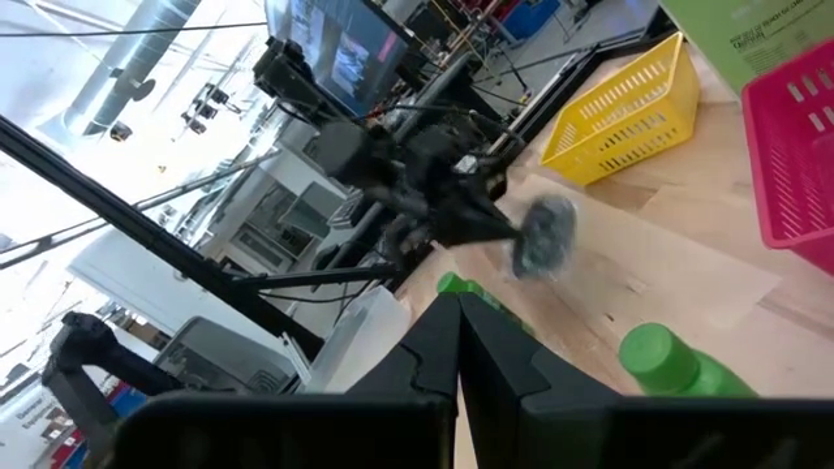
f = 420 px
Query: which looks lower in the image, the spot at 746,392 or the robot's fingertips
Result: the spot at 746,392
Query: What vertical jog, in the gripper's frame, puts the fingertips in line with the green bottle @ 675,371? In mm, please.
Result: 44 mm down
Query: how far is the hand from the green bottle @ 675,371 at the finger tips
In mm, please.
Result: 99 mm
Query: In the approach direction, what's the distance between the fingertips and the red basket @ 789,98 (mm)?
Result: 188 mm
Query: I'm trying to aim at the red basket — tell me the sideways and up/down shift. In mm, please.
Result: 228 mm to the right / 45 mm up
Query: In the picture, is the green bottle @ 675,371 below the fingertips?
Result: yes
